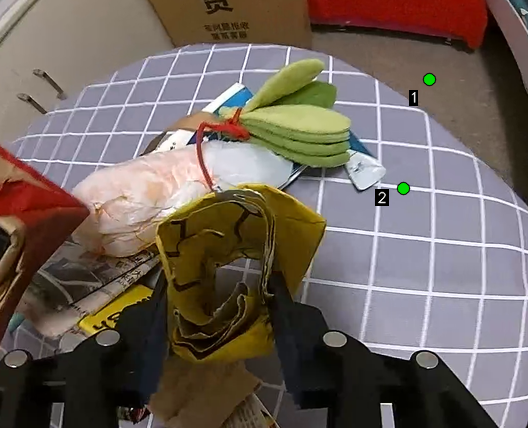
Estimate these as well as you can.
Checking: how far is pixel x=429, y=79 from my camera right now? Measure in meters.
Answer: About 1.03 m.
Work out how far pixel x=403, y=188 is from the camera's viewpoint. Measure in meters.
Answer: About 0.19 m.
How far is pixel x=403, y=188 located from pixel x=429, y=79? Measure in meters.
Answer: About 1.14 m.
